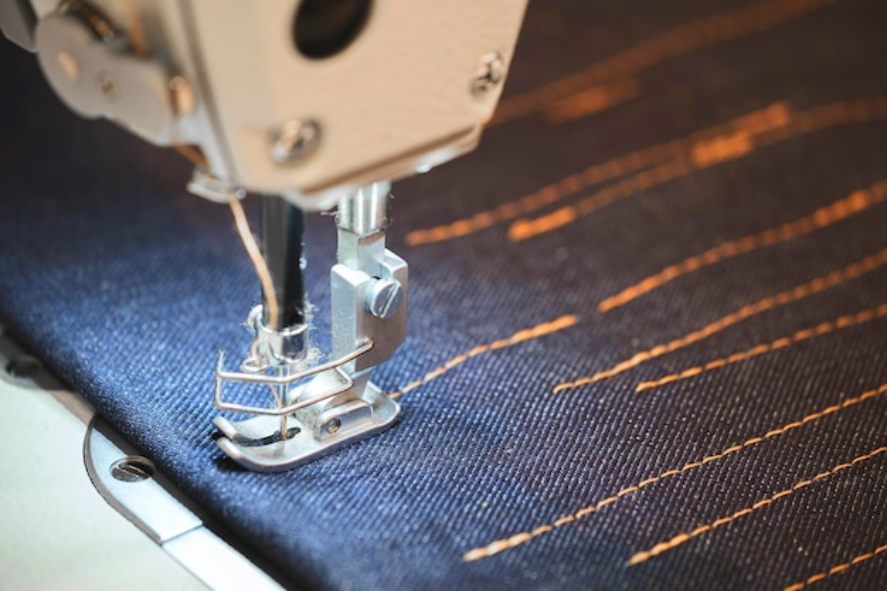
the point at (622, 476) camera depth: 25.7 cm
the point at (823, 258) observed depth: 33.2 cm
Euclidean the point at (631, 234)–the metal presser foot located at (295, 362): 11.0 cm
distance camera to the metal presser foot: 24.6 cm
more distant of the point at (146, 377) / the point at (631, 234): the point at (631, 234)
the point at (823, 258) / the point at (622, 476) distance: 9.5 cm
